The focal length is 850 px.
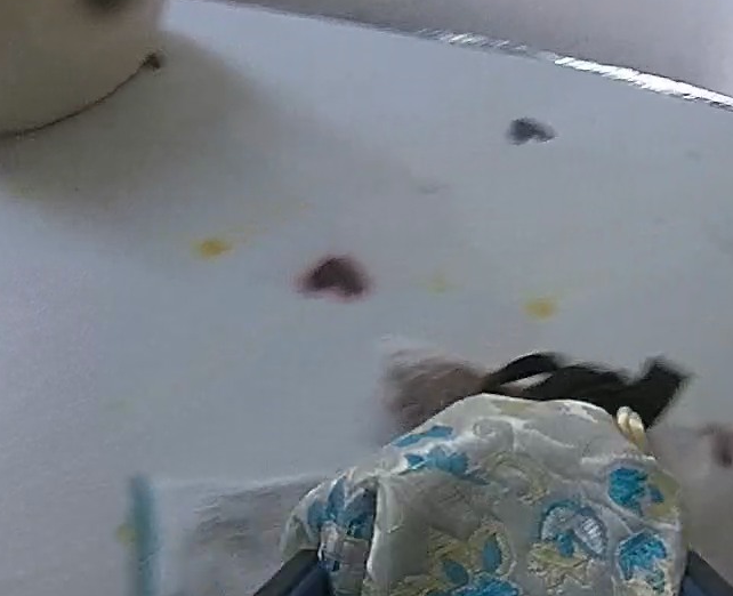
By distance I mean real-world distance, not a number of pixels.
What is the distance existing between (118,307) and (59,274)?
0.037 metres

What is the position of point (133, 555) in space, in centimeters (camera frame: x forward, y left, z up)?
(28.4, 8.5, -8.8)

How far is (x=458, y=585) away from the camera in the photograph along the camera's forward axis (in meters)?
0.120

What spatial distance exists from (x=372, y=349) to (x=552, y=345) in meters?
0.088

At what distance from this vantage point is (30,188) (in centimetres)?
42.6

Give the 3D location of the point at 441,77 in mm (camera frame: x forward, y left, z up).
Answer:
(571, -48, 152)

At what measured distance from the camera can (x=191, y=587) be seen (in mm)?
279

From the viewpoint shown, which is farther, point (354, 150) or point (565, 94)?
point (565, 94)

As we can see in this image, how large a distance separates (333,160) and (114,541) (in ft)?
0.856

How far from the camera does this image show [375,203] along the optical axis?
0.459 meters

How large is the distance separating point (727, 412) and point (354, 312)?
0.188 metres

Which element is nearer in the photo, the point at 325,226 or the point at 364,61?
the point at 325,226

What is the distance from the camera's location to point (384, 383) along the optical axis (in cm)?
36.8

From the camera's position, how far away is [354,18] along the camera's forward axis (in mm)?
1429

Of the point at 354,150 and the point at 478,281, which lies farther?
the point at 354,150

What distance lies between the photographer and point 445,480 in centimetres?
12.9

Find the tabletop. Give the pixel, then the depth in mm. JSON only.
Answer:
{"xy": [45, 281], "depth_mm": 380}

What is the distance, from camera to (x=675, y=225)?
19.51 inches
